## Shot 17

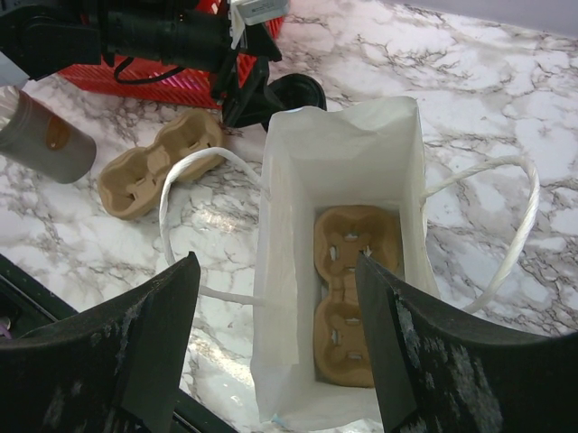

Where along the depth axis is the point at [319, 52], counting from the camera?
About 61.2 centimetres

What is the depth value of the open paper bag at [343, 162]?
About 32.9 centimetres

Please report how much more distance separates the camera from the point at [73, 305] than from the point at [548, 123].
About 8.8 centimetres

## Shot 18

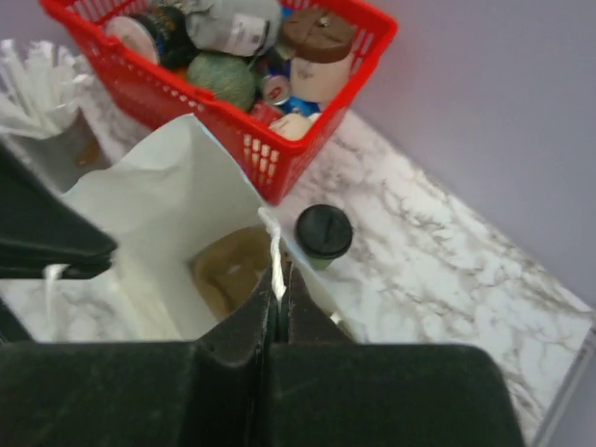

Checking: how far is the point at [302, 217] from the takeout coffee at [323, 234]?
About 4.2 centimetres

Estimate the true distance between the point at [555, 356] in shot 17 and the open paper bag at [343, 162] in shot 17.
About 29.6 centimetres

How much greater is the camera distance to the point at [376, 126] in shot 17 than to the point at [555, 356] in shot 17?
About 23.1 centimetres

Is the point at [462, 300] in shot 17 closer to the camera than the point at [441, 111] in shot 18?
Yes

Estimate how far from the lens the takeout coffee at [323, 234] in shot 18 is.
About 56.3 centimetres

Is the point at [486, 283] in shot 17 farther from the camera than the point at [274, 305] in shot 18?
Yes

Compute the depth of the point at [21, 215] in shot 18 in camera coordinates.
About 12.5 centimetres

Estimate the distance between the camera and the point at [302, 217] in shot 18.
About 57.2 centimetres

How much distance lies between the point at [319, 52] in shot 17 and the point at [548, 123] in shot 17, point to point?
About 36.7 centimetres

